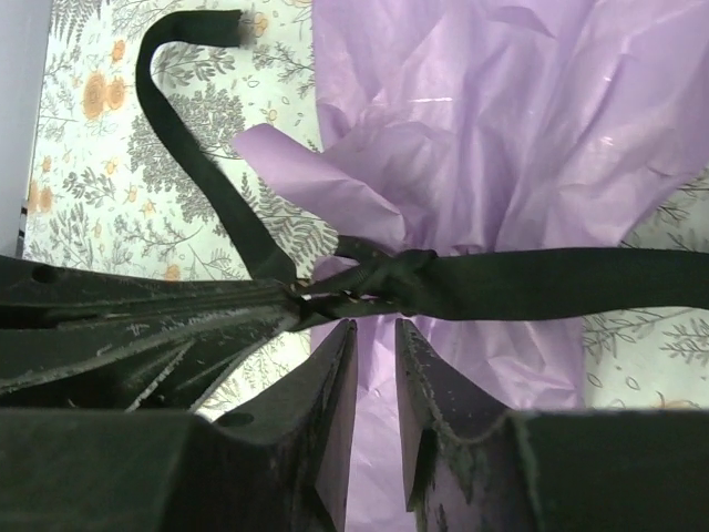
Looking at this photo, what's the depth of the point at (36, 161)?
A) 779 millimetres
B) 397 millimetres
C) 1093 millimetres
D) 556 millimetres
D
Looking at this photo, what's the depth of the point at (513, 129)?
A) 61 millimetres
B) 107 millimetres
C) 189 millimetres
C
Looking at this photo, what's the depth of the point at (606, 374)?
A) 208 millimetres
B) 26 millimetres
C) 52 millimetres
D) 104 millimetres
A
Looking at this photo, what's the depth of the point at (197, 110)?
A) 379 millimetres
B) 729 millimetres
A
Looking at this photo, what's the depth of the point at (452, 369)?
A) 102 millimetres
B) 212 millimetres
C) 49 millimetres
A
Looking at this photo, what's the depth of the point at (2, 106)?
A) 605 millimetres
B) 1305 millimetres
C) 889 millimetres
A
